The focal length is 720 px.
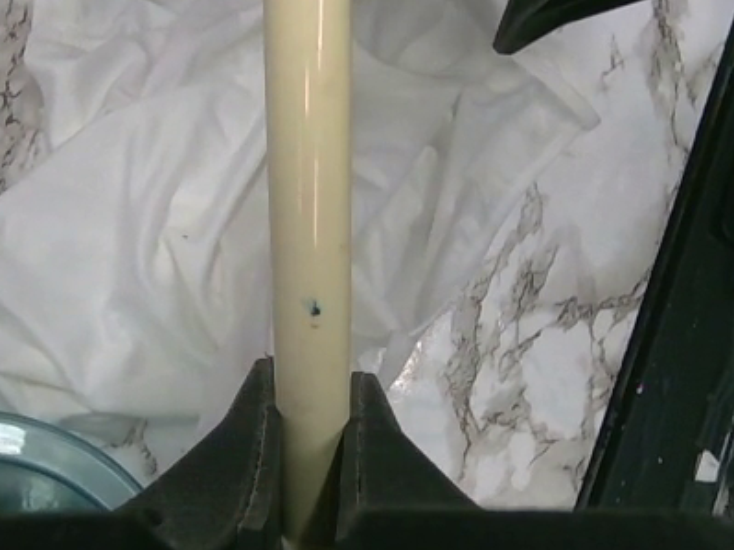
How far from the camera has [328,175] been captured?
0.101 m

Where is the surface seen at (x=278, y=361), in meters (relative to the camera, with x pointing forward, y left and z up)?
(0.106, 0.013, -0.013)

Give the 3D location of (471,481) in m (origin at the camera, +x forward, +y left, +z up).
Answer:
(0.337, -0.049, -0.097)

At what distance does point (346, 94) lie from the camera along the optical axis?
0.333ft

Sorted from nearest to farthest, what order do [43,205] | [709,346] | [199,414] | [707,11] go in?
[43,205], [199,414], [709,346], [707,11]

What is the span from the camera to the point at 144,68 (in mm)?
302

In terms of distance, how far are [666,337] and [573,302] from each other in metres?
0.057

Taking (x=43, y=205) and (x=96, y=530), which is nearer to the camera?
(x=96, y=530)

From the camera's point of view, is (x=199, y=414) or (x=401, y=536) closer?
(x=401, y=536)

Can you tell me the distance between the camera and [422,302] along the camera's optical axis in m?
0.344

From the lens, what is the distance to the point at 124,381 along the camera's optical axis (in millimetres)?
288

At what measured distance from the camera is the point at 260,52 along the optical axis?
31.8cm

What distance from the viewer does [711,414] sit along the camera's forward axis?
0.375 meters

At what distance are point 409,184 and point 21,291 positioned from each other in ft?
0.584

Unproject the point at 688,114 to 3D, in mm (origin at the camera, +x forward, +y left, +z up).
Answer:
(403, -179, 89)

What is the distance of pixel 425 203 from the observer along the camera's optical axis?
0.352 meters

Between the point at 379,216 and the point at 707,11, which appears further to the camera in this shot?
the point at 707,11

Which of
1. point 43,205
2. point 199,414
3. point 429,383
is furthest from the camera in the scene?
point 429,383

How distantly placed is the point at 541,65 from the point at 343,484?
338 mm

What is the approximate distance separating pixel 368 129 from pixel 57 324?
159 mm

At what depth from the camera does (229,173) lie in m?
0.304

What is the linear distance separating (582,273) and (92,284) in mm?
235

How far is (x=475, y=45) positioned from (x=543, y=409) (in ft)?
0.616
